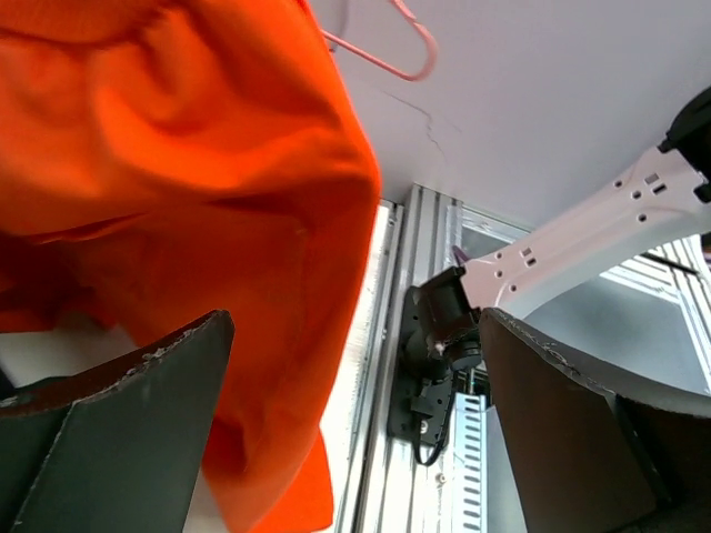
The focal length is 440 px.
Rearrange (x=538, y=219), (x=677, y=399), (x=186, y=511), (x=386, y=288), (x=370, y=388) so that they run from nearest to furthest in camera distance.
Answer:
(x=677, y=399)
(x=186, y=511)
(x=370, y=388)
(x=386, y=288)
(x=538, y=219)

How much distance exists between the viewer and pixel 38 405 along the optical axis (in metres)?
0.071

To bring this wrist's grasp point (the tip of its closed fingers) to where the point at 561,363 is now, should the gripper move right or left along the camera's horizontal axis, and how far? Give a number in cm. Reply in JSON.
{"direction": "right", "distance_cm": 4.6}

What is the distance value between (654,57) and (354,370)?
0.515 m

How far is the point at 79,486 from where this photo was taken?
0.228 feet

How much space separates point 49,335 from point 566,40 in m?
0.654

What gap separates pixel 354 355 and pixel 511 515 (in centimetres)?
23.5

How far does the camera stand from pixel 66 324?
433 millimetres

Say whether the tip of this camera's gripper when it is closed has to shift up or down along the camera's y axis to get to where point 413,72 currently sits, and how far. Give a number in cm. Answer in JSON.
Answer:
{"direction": "up", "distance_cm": 28.0}

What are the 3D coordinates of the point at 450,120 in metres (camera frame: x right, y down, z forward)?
(0.130, -0.213, 0.617)

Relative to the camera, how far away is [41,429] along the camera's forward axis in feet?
0.201

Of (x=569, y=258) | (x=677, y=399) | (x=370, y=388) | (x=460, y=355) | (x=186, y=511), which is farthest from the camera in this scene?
(x=370, y=388)

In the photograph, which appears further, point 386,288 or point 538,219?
point 538,219

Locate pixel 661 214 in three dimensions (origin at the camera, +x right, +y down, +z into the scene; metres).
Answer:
(0.219, -0.040, 0.311)

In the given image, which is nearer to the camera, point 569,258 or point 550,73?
point 569,258

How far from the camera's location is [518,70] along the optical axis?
1.802 ft

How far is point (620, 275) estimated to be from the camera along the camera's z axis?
2.442 feet

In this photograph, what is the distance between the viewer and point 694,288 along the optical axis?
0.784m

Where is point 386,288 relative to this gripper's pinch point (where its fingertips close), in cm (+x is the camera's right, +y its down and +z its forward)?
(3.8, 0.6, 43.2)

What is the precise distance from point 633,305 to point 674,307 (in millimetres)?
98

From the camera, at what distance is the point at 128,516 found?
84 millimetres

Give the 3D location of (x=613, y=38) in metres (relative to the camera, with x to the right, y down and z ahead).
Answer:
(0.299, -0.273, 0.506)

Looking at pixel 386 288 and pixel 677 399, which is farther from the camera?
pixel 386 288

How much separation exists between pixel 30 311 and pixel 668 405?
19.84 inches

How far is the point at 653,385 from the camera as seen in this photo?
0.272ft

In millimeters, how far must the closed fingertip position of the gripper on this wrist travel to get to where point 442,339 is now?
276

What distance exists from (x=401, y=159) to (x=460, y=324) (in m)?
0.357
